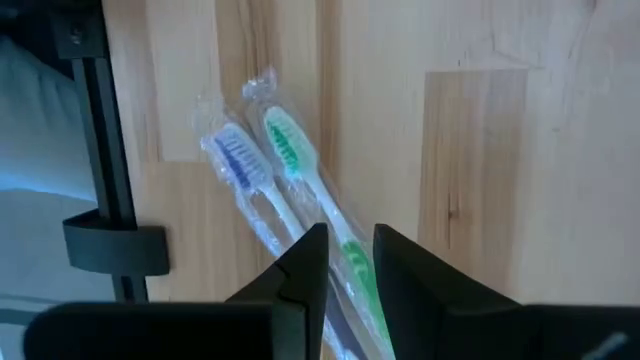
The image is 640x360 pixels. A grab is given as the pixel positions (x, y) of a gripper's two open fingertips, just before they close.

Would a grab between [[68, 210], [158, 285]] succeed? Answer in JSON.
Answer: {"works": false, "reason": "slips"}

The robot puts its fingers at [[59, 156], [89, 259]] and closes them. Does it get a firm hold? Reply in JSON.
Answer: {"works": false, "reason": "slips"}

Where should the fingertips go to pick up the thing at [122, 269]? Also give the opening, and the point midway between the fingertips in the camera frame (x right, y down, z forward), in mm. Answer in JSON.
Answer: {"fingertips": [[115, 180], [115, 305]], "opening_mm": 73, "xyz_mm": [-107, 35, 169]}

